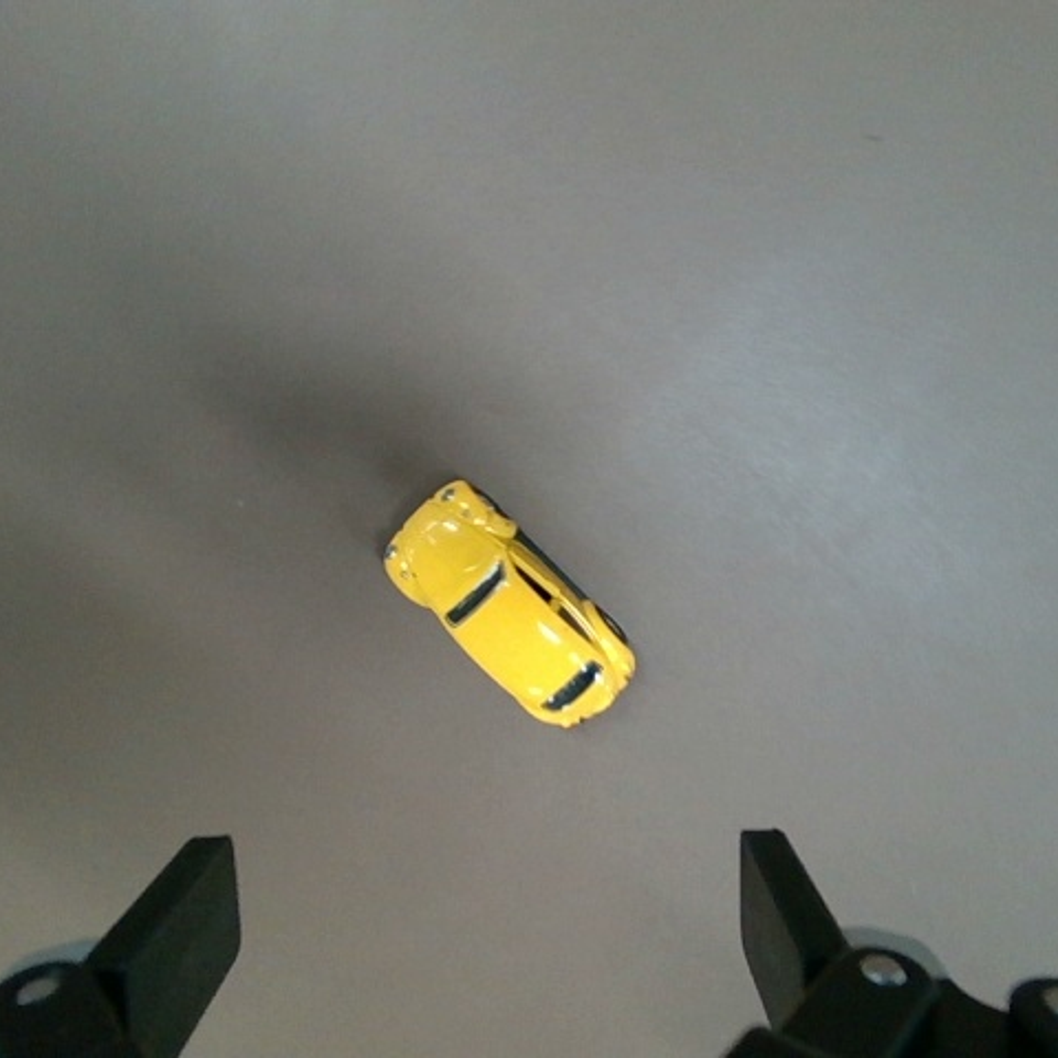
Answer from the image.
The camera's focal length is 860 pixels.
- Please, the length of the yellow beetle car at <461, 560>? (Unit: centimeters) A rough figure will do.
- around 10 centimeters
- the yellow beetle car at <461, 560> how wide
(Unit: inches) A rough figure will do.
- around 2 inches
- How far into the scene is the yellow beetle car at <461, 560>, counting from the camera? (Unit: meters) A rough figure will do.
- around 0.30 meters
